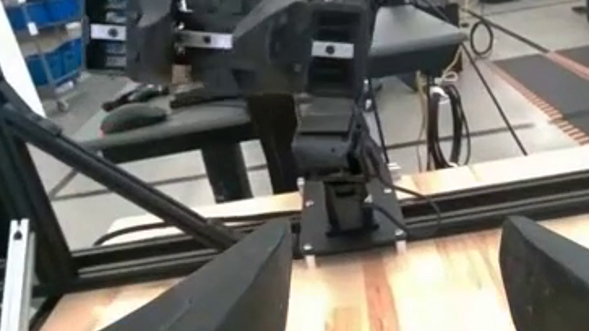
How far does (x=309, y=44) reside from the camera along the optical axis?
0.331 metres

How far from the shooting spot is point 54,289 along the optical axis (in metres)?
0.663

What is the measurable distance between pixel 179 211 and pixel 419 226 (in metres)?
0.282

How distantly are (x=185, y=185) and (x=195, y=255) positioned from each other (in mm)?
2160

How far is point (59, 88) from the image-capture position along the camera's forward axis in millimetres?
4606

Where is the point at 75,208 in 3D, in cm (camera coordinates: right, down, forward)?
(-114.0, 22.3, 287.9)

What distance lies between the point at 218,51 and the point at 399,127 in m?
2.934

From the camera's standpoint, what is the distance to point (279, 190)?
3.470ft

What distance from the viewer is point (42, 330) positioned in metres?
0.610

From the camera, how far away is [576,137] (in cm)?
263.8

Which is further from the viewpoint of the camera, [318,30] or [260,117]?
[260,117]

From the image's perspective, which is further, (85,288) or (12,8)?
(12,8)

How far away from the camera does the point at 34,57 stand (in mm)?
4402

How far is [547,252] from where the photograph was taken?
3.24 inches

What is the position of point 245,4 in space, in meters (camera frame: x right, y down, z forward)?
(-0.031, -0.106, 0.345)

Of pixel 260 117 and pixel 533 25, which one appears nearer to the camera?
pixel 260 117

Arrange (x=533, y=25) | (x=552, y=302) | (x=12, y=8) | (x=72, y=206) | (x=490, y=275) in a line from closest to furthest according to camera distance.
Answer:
(x=552, y=302) → (x=490, y=275) → (x=72, y=206) → (x=12, y=8) → (x=533, y=25)

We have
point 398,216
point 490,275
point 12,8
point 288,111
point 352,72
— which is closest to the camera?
point 352,72

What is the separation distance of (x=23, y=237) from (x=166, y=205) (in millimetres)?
159

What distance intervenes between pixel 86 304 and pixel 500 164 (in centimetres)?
57.4

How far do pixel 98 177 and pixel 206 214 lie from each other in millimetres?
205

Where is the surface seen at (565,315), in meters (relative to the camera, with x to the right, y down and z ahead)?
(0.041, 0.023, 0.076)

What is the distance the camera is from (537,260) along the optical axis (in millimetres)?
84
